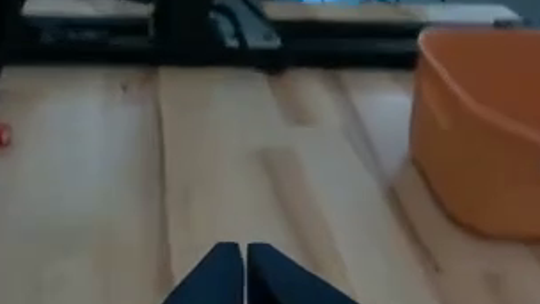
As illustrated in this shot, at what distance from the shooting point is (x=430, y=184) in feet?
1.264

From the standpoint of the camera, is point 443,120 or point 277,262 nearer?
point 277,262

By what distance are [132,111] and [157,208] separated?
119 mm

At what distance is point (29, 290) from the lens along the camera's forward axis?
26.9 cm

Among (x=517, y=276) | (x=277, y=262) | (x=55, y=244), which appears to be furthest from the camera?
(x=517, y=276)

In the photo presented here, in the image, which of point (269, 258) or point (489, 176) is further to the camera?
point (489, 176)

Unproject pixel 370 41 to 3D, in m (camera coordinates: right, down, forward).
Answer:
(0.090, -0.102, 0.558)

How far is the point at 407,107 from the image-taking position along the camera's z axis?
1.602 ft

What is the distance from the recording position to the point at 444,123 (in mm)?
355

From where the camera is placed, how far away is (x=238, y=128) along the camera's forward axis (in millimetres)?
426

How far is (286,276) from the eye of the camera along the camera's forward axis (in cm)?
8.9

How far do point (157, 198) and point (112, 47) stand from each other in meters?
0.196

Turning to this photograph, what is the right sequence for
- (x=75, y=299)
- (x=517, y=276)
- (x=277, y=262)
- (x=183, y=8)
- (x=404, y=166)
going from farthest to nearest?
1. (x=183, y=8)
2. (x=404, y=166)
3. (x=517, y=276)
4. (x=75, y=299)
5. (x=277, y=262)

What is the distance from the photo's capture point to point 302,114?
17.96 inches

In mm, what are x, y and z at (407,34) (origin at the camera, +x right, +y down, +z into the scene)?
(130, -113, 588)

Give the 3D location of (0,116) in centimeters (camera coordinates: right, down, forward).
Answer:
(-19.9, -2.6, 40.1)

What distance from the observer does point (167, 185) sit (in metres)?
0.358

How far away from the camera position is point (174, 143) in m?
0.399

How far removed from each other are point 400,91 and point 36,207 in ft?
1.054

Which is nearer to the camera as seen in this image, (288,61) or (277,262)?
(277,262)

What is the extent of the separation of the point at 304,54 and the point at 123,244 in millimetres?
283

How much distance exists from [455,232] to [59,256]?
22.8cm

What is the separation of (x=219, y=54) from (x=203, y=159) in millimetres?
151
